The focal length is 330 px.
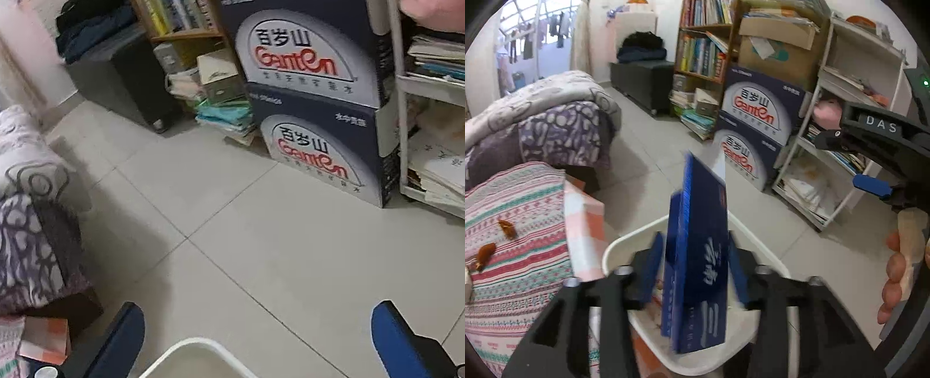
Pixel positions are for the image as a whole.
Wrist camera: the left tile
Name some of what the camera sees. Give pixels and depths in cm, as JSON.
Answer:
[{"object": "white bin", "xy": [206, 346], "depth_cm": 30.2}]

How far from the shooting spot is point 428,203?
23.33 inches

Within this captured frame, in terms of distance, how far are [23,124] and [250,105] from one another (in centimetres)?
82.7

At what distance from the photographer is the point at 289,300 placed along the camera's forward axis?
0.60m

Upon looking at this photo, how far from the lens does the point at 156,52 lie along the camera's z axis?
109.7cm

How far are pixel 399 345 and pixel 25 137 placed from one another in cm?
105.5

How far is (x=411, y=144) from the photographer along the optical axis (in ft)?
2.03

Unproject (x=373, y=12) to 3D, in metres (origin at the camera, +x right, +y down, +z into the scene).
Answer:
(0.206, -0.275, 0.425)

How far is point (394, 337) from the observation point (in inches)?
3.40

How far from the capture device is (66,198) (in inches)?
26.44

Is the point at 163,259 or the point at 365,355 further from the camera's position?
the point at 163,259

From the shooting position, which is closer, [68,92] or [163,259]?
[163,259]

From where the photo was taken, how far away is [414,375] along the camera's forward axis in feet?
0.23

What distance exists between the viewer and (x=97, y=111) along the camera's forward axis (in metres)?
1.97

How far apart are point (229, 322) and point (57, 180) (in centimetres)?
48.1

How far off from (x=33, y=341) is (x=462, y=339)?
735 millimetres

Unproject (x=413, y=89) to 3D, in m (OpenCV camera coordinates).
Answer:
(0.289, -0.169, 0.471)

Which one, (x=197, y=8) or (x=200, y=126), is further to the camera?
(x=200, y=126)
